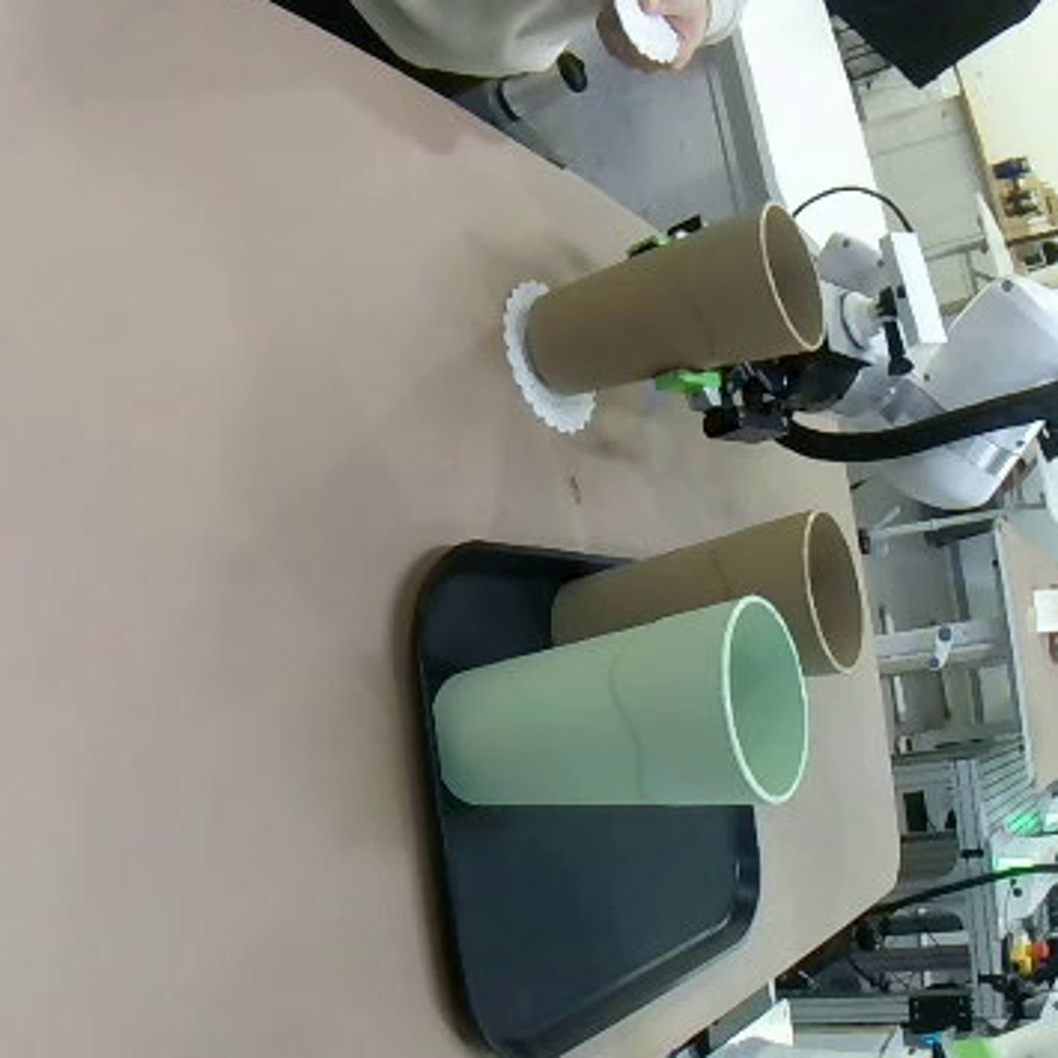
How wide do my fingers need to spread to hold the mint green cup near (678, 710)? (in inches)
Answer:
2.8 inches
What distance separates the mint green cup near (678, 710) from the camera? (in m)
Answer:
0.420 meters
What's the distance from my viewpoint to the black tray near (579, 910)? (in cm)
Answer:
58.4 centimeters
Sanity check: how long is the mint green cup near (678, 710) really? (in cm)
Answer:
17.2 centimeters
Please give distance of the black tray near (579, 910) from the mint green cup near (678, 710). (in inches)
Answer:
8.1 inches
